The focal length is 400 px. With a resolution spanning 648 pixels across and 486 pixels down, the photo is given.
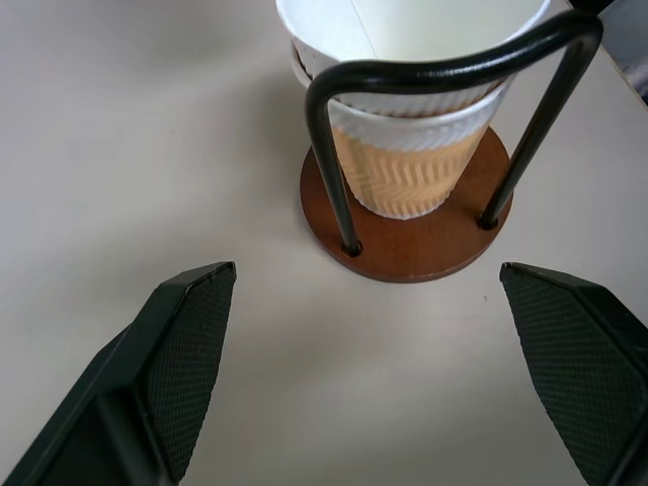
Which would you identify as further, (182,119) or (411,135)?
(182,119)

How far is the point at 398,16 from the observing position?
0.146 meters

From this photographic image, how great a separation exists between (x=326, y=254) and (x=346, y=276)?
0.016 m

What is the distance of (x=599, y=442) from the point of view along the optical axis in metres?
0.067

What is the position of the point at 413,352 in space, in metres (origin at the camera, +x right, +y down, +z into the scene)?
(0.040, 0.049, 0.181)

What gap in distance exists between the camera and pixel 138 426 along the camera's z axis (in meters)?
0.060

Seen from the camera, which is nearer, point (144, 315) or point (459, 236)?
point (144, 315)

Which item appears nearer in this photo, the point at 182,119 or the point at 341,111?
the point at 341,111

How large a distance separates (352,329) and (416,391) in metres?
0.039

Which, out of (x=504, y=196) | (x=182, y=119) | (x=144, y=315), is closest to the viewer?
(x=144, y=315)

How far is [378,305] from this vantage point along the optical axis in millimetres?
192

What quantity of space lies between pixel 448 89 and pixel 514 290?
0.051 m

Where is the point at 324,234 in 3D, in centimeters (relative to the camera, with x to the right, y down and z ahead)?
(0.0, -0.5, 19.6)

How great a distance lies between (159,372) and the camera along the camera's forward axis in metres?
0.063

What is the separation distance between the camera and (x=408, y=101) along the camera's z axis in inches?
3.98

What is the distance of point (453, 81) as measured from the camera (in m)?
0.077

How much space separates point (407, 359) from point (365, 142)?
10.2 centimetres

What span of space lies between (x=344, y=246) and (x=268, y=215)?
0.051 m

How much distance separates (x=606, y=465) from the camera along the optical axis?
0.066 meters

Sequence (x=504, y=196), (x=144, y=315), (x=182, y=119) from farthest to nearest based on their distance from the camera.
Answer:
(x=182, y=119) > (x=504, y=196) > (x=144, y=315)

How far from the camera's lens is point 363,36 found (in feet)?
0.487

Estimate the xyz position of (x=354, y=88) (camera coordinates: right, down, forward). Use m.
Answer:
(0.006, -0.032, 0.083)

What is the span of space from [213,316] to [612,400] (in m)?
0.075
